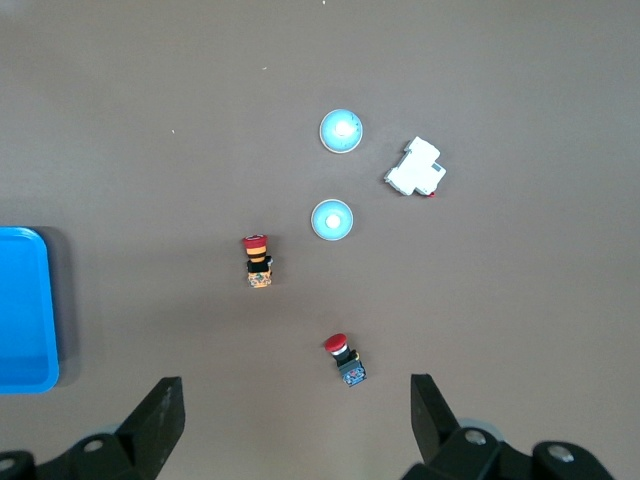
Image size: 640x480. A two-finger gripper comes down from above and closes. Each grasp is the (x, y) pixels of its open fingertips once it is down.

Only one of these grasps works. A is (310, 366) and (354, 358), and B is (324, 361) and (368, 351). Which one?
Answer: B

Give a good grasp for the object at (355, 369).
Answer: [[331, 365], [362, 347]]

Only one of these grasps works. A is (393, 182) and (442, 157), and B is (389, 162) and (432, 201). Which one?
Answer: B

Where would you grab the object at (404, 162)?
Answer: [[394, 156], [440, 183]]

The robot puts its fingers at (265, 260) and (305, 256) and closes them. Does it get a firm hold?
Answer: No

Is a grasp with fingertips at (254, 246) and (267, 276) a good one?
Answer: No

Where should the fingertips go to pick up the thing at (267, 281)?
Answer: [[242, 261], [279, 257]]

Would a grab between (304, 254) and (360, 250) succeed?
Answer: No

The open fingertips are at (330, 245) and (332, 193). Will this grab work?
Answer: Yes

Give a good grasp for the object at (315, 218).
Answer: [[308, 230], [356, 208]]

